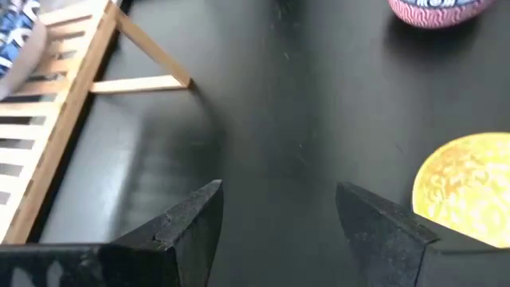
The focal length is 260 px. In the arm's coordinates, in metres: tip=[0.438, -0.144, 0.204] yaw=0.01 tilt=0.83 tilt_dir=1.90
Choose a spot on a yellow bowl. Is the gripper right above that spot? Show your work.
Yellow bowl: at (460, 188)
Spot straight below the gripper: (327, 235)
Gap right in the picture ≈ 0.131 m
Gap up in the picture ≈ 0.035 m
Picture right, in the arm's axes = (cos(yaw), sin(yaw)) = (cos(0.01), sin(0.01)) = (1.000, 0.010)
Picture up, in the arm's axes = (-sin(yaw), cos(yaw)) = (-0.010, 1.000)
Move = gap right × picture right + gap up × picture up = 0.131 × (1.000, 0.010) + 0.035 × (-0.010, 1.000) = (0.131, 0.036) m
Goal = tip + move = (0.438, -0.144) + (0.131, 0.036) = (0.569, -0.108) m
Distance to move = √(0.131² + 0.036²) = 0.136 m
Lined up (within 0.02 m)? 0.136 ≥ 0.02, so no
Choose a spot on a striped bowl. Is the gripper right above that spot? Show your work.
Striped bowl: at (431, 14)
Spot straight below the gripper: (327, 235)
Gap right in the picture ≈ 0.145 m
Gap up in the picture ≈ 0.222 m
Picture right, in the arm's axes = (cos(yaw), sin(yaw)) = (cos(0.01), sin(0.01)) = (1.000, 0.010)
Picture up, in the arm's axes = (-sin(yaw), cos(yaw)) = (-0.010, 1.000)
Move = gap right × picture right + gap up × picture up = 0.145 × (1.000, 0.010) + 0.222 × (-0.010, 1.000) = (0.143, 0.223) m
Goal = tip + move = (0.438, -0.144) + (0.143, 0.223) = (0.581, 0.079) m
Distance to move = √(0.143² + 0.223²) = 0.265 m
Lined up (within 0.02 m)? 0.265 ≥ 0.02, so no
